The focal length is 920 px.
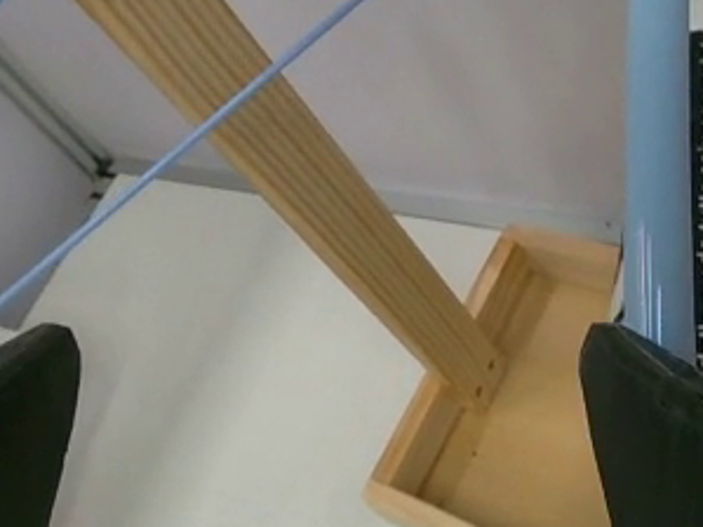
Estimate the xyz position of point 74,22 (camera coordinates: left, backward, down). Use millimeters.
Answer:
(258, -846, -225)

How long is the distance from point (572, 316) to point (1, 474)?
62.0 cm

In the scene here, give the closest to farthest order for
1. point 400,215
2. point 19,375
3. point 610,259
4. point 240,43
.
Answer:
point 19,375
point 240,43
point 610,259
point 400,215

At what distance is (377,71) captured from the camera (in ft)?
2.326

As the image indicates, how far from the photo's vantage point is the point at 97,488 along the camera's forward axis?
807 mm

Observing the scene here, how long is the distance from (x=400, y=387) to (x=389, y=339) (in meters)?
0.046

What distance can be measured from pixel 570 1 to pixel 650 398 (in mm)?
479

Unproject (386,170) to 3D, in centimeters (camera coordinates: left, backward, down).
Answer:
(-3.2, -83.4, -8.5)

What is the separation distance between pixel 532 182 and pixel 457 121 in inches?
3.35

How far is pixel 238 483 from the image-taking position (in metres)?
0.749

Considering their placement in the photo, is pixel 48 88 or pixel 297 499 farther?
pixel 48 88

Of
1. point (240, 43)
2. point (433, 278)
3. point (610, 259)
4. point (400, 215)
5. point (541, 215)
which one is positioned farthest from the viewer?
point (400, 215)

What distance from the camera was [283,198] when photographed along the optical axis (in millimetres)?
458

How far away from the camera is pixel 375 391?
29.23 inches

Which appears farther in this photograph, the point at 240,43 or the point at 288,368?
the point at 288,368

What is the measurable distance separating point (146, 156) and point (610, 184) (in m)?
0.550

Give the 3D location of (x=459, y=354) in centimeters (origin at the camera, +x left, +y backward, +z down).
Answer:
(-7.4, -63.8, 6.2)

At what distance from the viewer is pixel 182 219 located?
95.3cm

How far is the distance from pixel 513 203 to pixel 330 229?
1.084 feet

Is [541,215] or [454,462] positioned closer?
[454,462]

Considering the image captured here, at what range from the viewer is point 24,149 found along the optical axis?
102.9cm

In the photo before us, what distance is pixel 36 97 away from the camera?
1010mm

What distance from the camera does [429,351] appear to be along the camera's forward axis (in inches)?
23.80
